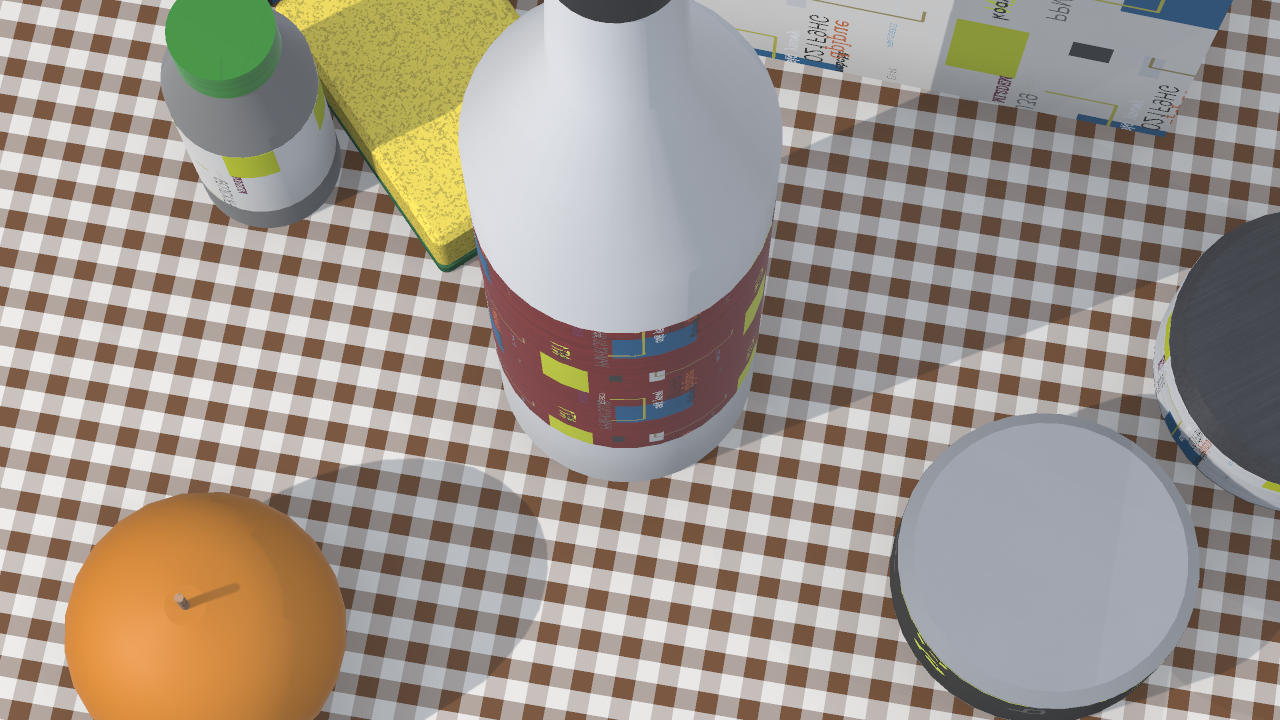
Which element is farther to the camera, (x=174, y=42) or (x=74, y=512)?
(x=74, y=512)

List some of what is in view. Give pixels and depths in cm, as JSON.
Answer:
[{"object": "bottle", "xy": [250, 110], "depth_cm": 74.7}]

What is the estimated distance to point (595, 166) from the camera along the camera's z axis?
59.1 centimetres

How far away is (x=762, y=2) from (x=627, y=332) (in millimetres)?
179

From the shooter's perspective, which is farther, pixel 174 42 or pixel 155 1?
pixel 155 1

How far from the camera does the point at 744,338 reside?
2.362 ft

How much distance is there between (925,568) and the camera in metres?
0.756

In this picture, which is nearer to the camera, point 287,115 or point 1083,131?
point 287,115

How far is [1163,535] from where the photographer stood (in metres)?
0.759

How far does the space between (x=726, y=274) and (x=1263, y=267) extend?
211 mm

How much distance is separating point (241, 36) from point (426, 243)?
0.104 m

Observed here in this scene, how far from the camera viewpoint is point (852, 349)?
81.1 centimetres

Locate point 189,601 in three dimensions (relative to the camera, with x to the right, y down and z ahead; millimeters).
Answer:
(-120, 64, 718)

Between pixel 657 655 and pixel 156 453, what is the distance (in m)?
0.161

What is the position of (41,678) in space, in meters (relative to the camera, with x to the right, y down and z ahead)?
(-0.174, 0.092, 0.784)

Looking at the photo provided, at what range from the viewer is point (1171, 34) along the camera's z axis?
75.9cm

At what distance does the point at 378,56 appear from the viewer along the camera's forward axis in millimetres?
808

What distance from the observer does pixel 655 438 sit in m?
0.755
